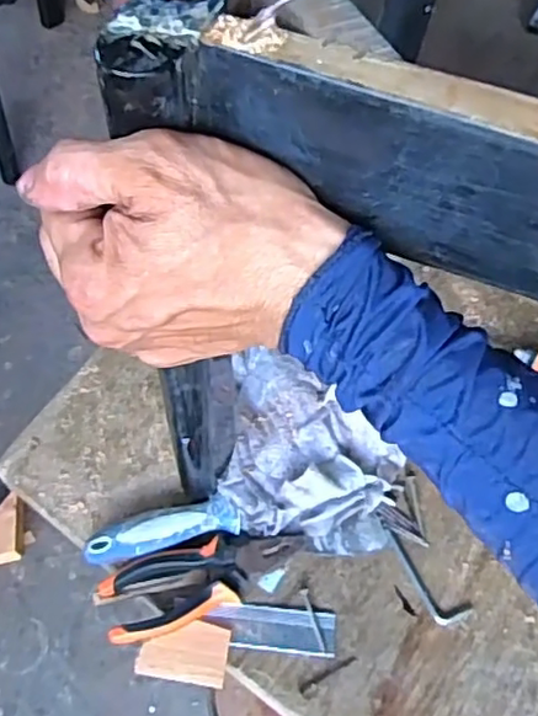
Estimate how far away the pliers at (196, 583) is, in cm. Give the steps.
Opposite edges: (101, 605), (276, 540)
Real size across the line of sight ≈ 14.3 cm
Size in pixels = sqrt((276 - 101)^2 + (605 - 540)^2) = 187 px
Focal length ≈ 740 px
Depth = focal length * real size / size in pixels = 740 * 14.3 / 187 = 56.6 cm
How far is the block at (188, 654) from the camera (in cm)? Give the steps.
Opposite edges: (136, 656), (228, 656)
Real size across the line of sight ≈ 6.8 cm
Size in pixels = 228 - 136 = 92 px
Depth = focal length * real size / size in pixels = 740 * 6.8 / 92 = 54.7 cm
